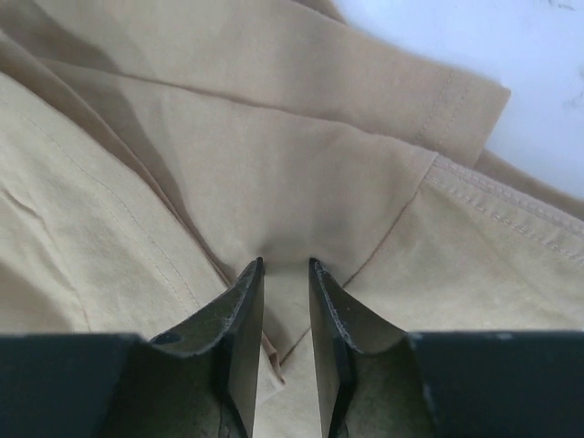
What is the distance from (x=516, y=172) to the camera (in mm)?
140

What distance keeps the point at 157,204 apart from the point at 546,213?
0.487ft

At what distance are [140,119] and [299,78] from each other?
0.064m

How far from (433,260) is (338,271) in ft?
0.126

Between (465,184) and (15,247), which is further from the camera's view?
(15,247)

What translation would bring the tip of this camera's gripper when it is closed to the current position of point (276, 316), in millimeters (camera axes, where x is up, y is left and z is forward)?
(-22, 4, 9)

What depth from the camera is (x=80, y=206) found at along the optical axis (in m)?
0.142

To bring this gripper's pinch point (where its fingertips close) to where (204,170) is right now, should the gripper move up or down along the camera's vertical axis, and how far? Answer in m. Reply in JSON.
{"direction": "up", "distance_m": 0.041}

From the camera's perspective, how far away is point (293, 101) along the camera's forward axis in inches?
5.30

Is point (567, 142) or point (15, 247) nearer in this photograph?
point (567, 142)

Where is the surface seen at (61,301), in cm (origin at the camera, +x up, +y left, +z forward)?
(-3.8, 10.6, 16.4)

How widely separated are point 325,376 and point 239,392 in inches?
0.87

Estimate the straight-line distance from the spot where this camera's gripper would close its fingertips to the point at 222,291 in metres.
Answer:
0.029

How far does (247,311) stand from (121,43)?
0.364 feet

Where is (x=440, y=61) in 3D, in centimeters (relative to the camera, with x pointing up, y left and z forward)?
(5.8, -5.5, 12.9)

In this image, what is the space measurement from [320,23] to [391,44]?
0.088 ft

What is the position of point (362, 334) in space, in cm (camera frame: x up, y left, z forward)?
(-2.4, -1.5, 7.6)

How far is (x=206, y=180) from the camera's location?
14.3 centimetres

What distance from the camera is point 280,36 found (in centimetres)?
12.8

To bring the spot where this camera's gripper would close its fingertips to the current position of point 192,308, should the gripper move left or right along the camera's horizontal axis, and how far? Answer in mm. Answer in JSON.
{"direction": "left", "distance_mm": 40}

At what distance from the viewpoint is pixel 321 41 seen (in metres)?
0.128

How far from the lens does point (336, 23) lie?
0.126 m

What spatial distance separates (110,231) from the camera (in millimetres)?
146

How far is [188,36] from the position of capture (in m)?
0.130
